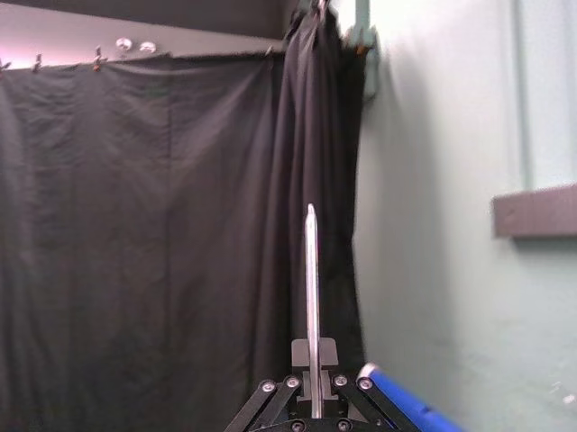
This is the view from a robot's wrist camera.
Seen from the camera, point (197,366) lies at a depth of 120 cm.
Out of point (336,262) and point (489,274), closest to the camera is point (489,274).
Between point (4,173) and point (322,94), the one that lies farther from the camera is point (4,173).
From the lens, point (94,202) is about 128 cm away.
Point (342,324) is at a depth of 104 cm.
distance from point (94,202) to point (322,94) is roughly 90 cm
A string stretched from point (336,262) to point (489,274) would measure 40 cm.
